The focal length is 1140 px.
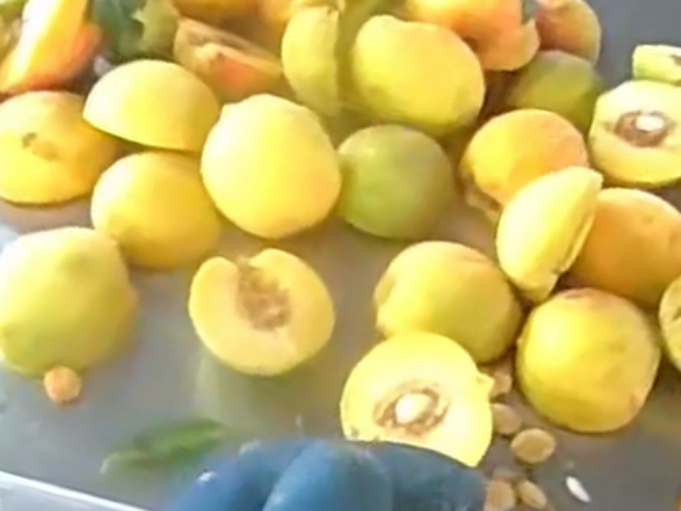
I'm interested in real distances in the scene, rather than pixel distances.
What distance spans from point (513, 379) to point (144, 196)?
0.179 metres

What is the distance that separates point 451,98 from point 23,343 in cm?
21.9

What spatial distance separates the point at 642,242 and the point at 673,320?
51 mm

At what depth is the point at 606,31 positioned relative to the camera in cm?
62.0

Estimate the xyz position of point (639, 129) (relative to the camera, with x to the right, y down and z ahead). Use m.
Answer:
(0.141, -0.059, 0.540)

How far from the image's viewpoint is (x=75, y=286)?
1.555ft

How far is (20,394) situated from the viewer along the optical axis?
1.527 feet

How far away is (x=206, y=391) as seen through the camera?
486 millimetres

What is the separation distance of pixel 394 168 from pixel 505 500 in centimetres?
15.7

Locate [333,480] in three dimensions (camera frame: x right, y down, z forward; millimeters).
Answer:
(-2, 52, 264)

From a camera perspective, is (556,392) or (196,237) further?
(196,237)

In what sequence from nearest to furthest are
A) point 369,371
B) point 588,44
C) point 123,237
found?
1. point 369,371
2. point 123,237
3. point 588,44

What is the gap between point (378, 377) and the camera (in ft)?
1.463

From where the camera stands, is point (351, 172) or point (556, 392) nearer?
point (556, 392)

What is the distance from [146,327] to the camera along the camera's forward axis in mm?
491

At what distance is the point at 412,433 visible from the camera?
432 millimetres

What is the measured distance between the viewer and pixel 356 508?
0.264 metres

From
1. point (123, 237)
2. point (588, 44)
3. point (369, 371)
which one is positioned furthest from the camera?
point (588, 44)

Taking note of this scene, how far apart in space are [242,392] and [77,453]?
7.3cm

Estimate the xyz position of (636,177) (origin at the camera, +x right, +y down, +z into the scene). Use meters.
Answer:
(0.137, -0.036, 0.530)

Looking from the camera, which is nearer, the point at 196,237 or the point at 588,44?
the point at 196,237

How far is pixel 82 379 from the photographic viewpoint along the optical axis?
0.470m

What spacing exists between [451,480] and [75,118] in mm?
307
